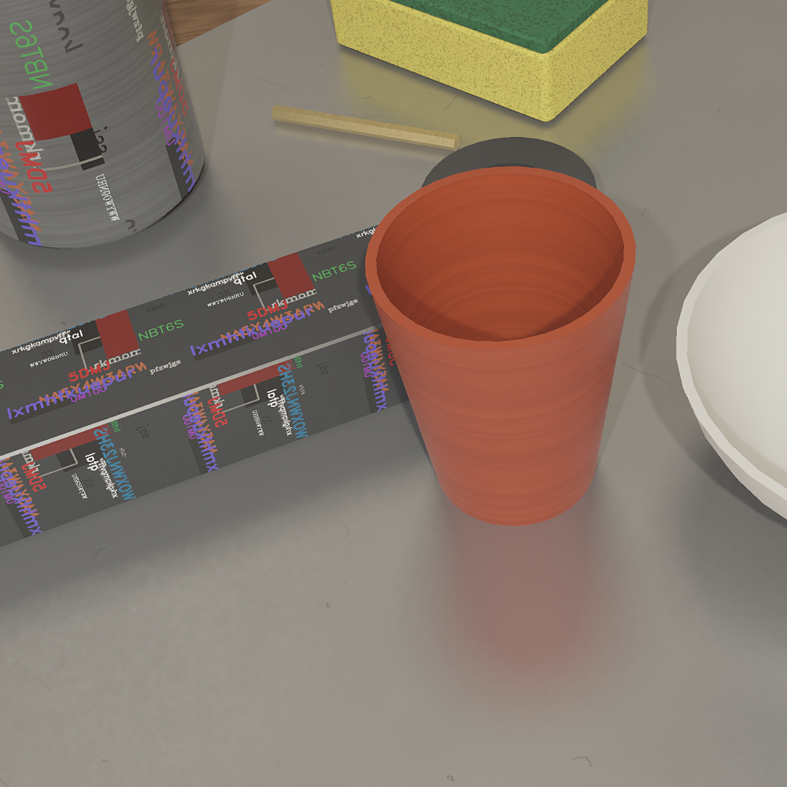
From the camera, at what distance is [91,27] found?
0.439 meters

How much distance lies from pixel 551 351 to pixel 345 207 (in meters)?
0.193

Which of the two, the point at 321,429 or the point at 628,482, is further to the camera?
the point at 321,429

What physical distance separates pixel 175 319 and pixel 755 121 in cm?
23.9

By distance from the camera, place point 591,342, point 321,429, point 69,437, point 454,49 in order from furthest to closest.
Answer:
1. point 454,49
2. point 321,429
3. point 69,437
4. point 591,342

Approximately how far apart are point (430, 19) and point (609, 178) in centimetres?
9.8

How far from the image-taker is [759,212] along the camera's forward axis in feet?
1.554

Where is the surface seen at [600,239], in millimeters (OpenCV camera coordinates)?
(56, -42, 362)

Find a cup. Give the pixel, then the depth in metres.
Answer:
(500,286), 0.394 metres

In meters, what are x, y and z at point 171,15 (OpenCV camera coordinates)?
(-0.101, -0.173, 0.609)

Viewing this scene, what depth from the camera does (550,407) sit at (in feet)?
1.140

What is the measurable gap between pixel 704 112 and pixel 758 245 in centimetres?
12.8

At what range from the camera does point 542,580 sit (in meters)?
0.382

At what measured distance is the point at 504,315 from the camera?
0.401m

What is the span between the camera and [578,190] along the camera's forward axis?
361 mm

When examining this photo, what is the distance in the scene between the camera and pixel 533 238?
0.381 meters

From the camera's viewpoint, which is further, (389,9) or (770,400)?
(389,9)

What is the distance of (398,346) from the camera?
34.7 centimetres
